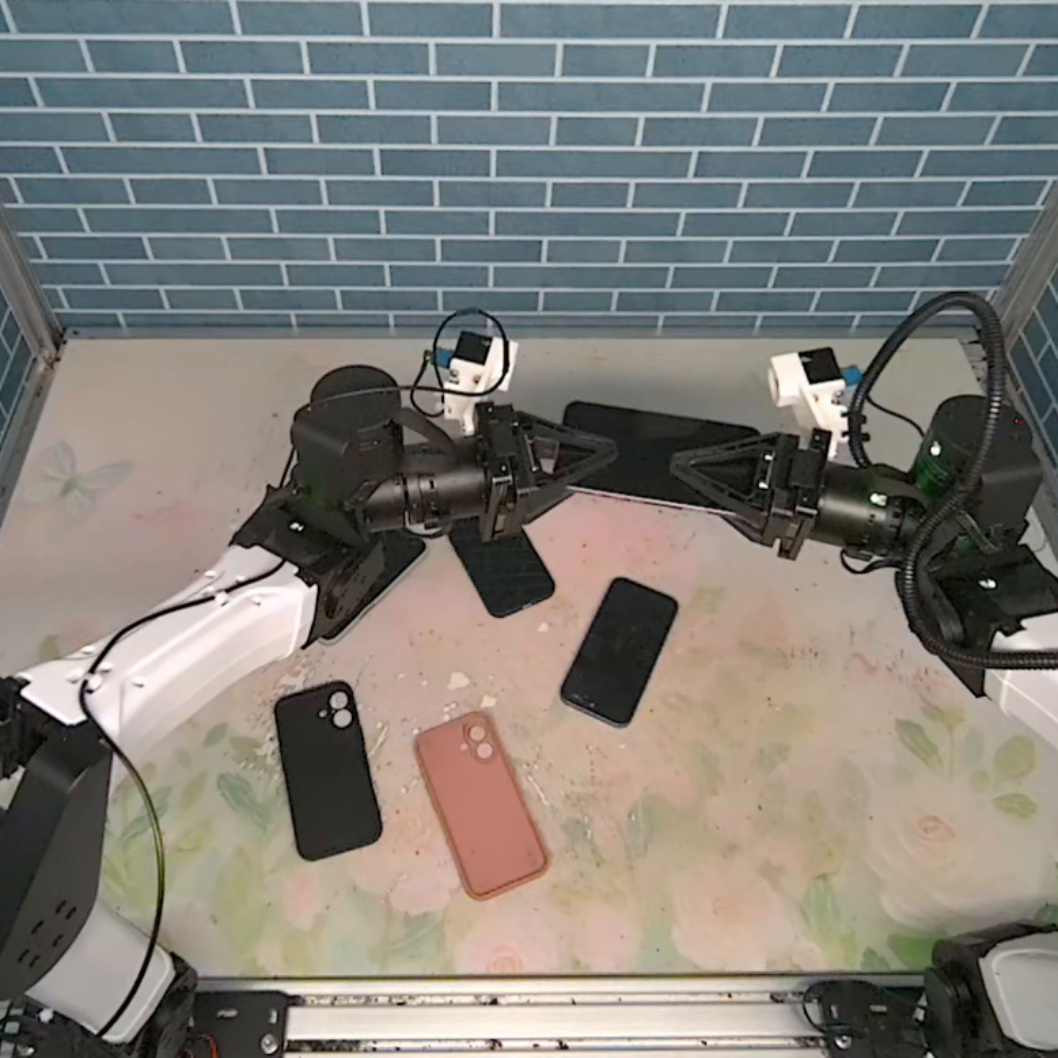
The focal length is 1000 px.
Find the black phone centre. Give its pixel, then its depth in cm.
(609, 675), 94.6 cm
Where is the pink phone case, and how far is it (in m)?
(488, 821), 0.863 m
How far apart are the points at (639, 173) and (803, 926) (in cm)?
74.2
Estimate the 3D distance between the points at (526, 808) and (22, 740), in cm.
50.2
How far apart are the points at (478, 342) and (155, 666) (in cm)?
34.3
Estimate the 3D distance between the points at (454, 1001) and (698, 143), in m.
0.839
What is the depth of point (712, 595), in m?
1.008
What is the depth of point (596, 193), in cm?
111.1
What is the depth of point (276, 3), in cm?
94.3
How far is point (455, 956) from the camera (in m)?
0.798
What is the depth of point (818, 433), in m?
0.667
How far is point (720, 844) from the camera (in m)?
0.855
